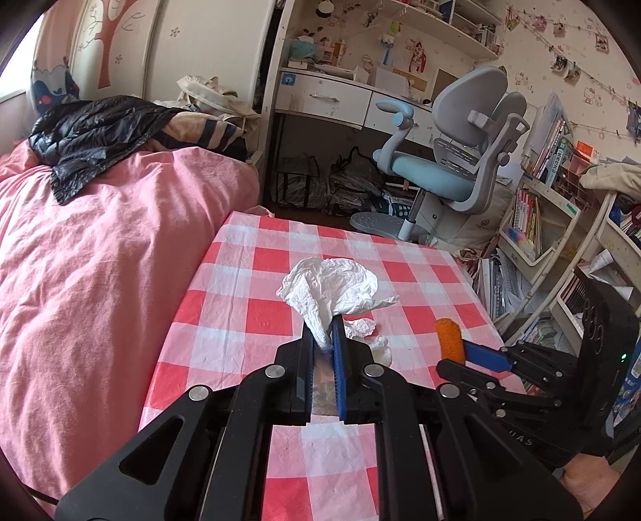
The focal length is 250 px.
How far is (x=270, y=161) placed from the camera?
3.991 ft

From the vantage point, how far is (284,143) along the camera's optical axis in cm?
151.2

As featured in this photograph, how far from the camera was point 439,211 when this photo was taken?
43.79 inches

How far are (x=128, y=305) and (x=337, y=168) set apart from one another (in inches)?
58.72

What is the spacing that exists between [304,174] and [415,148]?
0.64m

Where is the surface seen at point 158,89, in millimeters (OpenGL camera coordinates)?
(-750, 801, -760)

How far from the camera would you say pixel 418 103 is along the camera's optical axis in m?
0.94

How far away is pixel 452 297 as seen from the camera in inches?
16.02

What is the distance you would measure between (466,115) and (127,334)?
90.4 centimetres

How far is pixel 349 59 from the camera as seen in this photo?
1.17 meters

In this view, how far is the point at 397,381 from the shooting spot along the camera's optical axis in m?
0.07

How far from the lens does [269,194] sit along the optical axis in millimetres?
1368

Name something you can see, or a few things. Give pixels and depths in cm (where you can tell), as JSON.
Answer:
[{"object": "black jacket", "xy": [95, 132]}, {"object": "carrot", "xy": [449, 337], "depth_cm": 18.0}, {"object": "grey-blue desk chair", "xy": [452, 160], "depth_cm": 67.8}, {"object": "pink bed", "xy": [99, 261]}, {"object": "red-and-white checked table", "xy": [256, 257], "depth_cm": 37.9}, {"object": "crumpled white tissue", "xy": [332, 287], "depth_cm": 13.5}]

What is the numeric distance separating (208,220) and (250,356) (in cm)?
26.7

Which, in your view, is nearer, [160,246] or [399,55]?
[160,246]

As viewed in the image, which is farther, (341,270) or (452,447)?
(341,270)

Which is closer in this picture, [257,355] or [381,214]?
[257,355]

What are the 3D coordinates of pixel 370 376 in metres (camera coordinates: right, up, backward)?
(0.017, -0.039, -0.075)
